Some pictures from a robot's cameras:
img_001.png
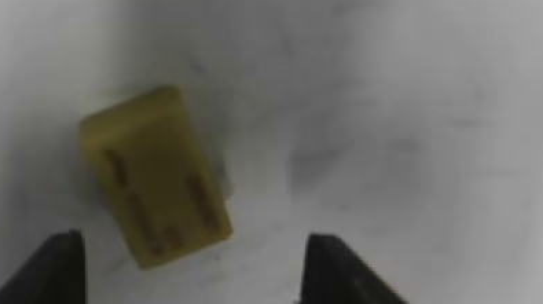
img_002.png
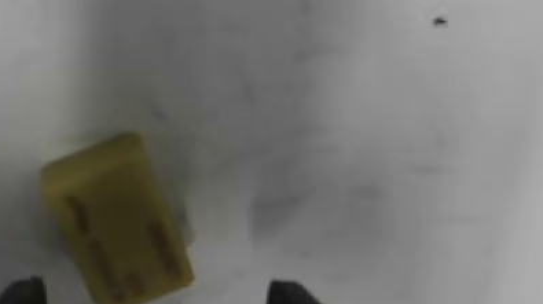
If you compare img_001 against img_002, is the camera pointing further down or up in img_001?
down
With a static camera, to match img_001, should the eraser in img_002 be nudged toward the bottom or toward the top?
toward the top
